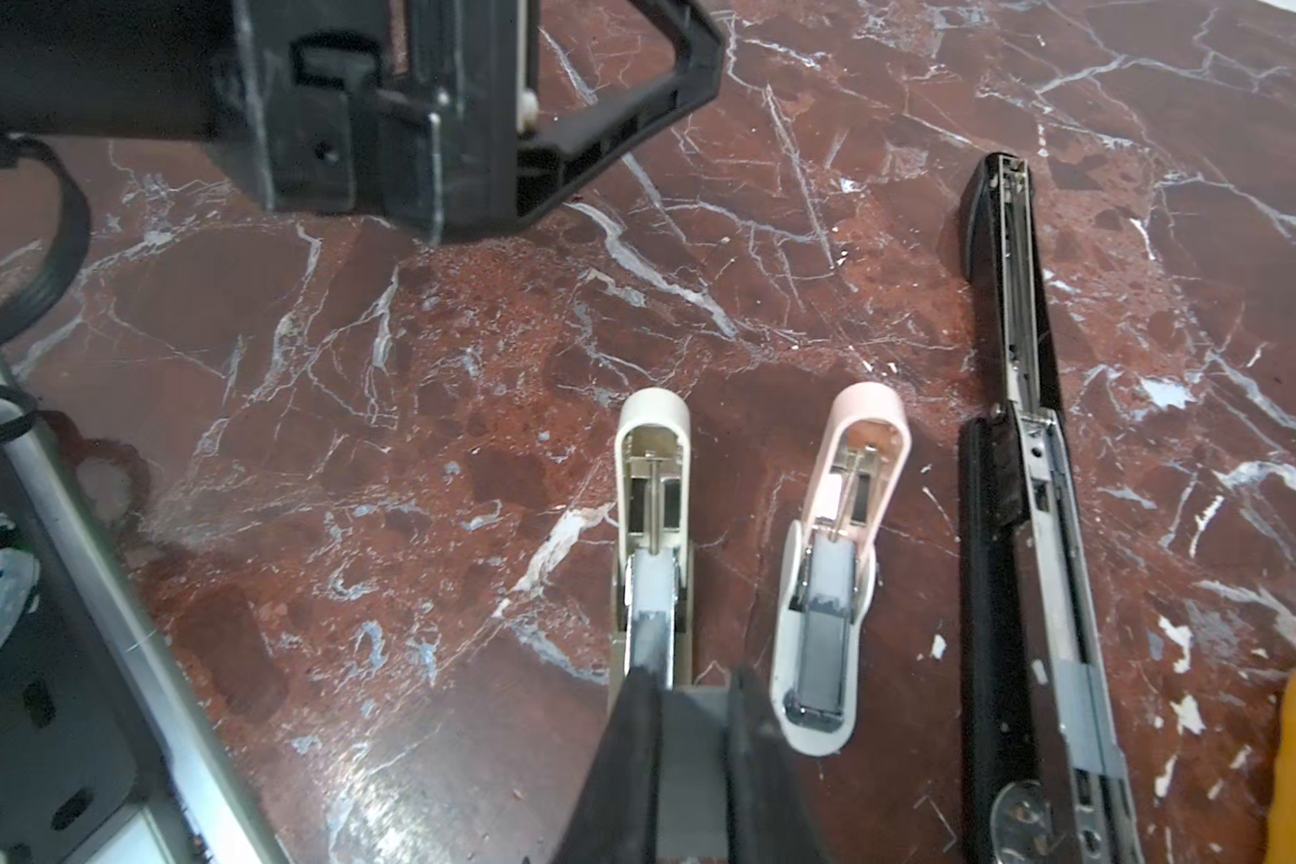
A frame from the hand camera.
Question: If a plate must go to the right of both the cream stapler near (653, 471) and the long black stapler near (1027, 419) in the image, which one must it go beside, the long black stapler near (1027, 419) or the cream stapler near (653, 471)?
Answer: the long black stapler

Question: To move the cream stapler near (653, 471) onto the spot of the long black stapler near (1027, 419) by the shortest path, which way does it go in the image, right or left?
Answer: right

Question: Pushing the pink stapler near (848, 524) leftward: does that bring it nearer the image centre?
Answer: yes

